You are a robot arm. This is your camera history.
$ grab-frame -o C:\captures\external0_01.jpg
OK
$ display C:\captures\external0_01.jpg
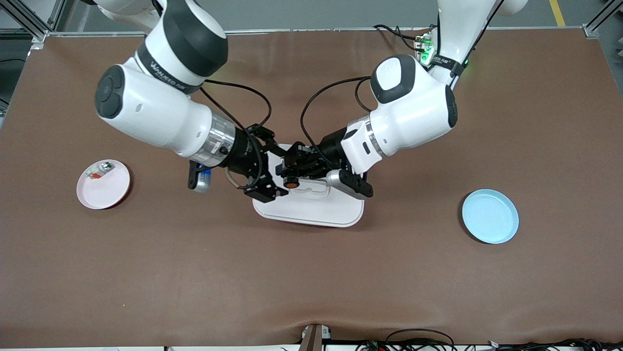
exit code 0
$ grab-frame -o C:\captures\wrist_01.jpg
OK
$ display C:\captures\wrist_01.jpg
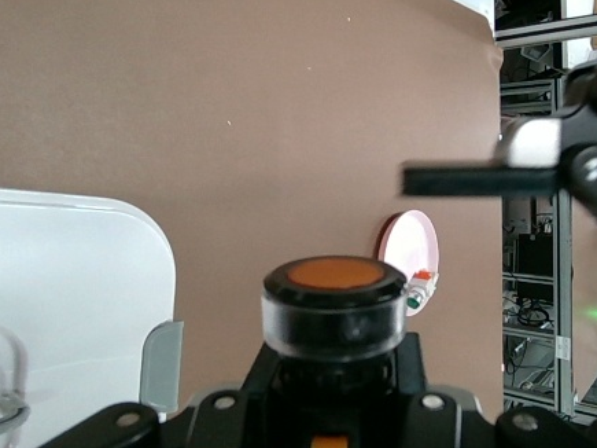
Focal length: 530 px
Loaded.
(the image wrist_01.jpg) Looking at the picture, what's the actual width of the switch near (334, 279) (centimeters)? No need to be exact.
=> 3 centimetres
